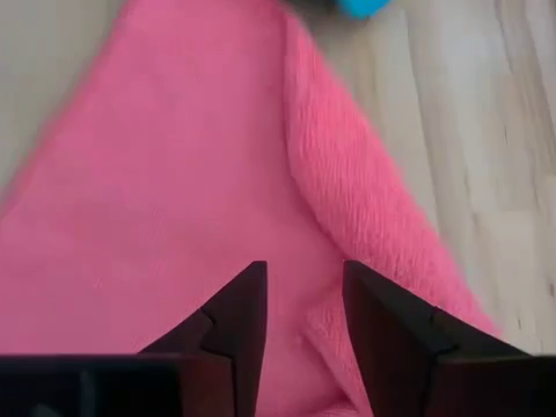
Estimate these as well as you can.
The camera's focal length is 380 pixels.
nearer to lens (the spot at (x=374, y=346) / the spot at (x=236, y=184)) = the spot at (x=374, y=346)
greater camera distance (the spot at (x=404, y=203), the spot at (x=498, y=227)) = the spot at (x=498, y=227)
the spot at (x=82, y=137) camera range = 156 millimetres
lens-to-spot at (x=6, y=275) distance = 139 millimetres
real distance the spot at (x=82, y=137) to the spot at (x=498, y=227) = 211 millimetres
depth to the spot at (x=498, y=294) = 196 millimetres
